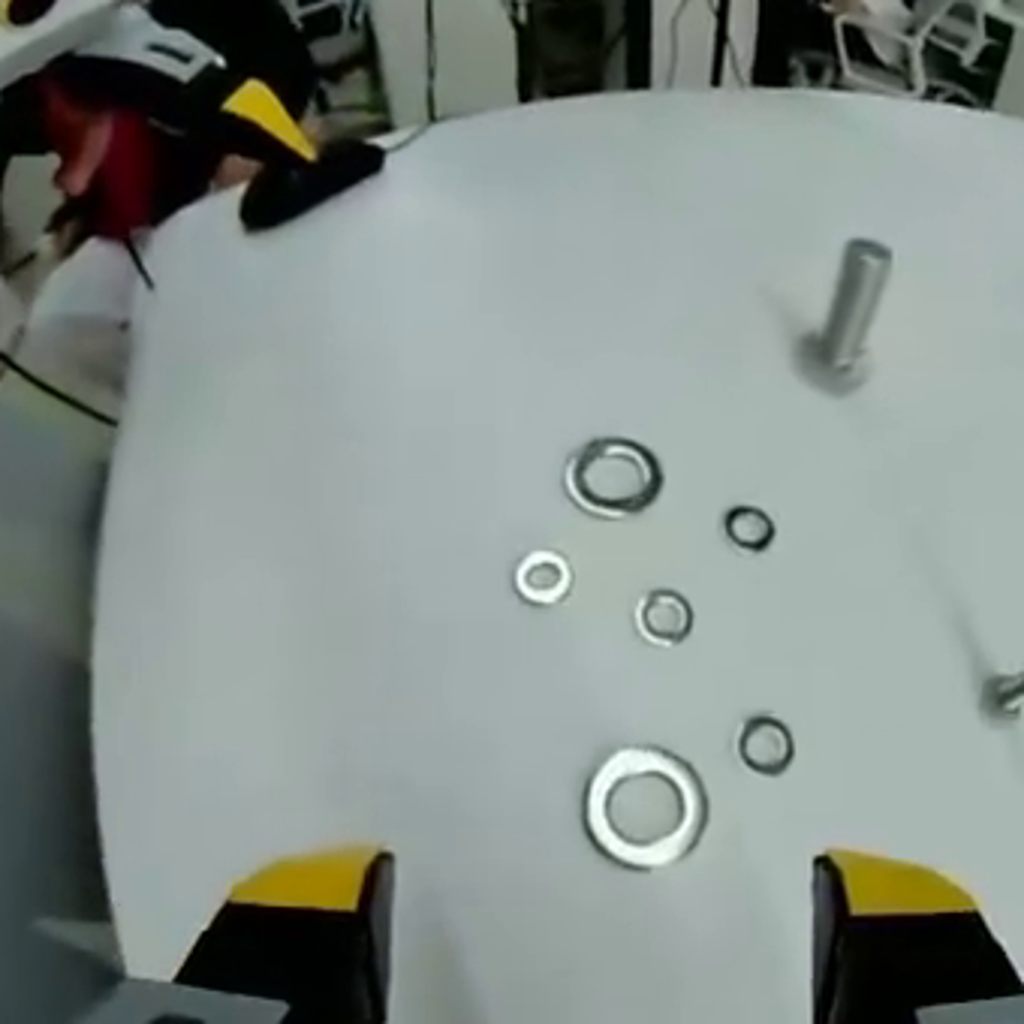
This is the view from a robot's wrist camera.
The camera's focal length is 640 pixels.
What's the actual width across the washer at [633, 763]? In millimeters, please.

Looks like 34 mm.

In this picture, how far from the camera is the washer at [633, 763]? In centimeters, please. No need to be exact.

18 cm, roughly.

